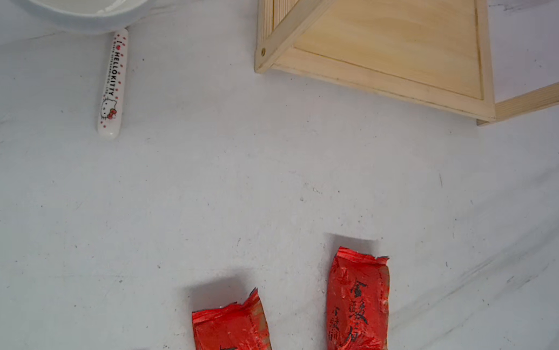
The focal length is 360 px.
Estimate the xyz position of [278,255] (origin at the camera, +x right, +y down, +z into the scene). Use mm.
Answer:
(-1, 65, 318)

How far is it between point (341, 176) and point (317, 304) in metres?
0.115

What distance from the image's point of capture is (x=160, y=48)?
293mm

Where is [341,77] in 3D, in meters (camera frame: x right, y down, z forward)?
(0.057, -0.085, 0.342)

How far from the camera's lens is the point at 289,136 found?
0.339 m

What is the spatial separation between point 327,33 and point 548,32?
16.36 inches

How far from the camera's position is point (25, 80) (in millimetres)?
244

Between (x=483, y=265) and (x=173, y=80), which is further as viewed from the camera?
(x=483, y=265)

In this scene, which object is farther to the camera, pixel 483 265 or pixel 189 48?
pixel 483 265

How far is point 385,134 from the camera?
0.392 metres

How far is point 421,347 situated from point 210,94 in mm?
308

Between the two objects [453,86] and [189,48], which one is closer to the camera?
[189,48]

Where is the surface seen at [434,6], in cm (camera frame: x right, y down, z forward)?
(17.3, -17.7, 42.0)

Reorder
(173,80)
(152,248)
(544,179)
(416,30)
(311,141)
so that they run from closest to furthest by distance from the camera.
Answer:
(152,248), (173,80), (311,141), (416,30), (544,179)

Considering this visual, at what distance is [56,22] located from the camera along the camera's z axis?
0.701 ft

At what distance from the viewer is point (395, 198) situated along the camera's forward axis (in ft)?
1.268

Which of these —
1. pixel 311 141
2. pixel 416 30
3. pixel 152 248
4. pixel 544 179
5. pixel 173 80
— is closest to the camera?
pixel 152 248

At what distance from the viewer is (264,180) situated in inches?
12.62

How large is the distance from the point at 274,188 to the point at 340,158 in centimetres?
7.8

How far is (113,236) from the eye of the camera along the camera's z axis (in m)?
0.258

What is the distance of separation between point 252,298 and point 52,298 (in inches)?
5.49

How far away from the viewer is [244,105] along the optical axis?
0.322 metres

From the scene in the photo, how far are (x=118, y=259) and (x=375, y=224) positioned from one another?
0.240 m
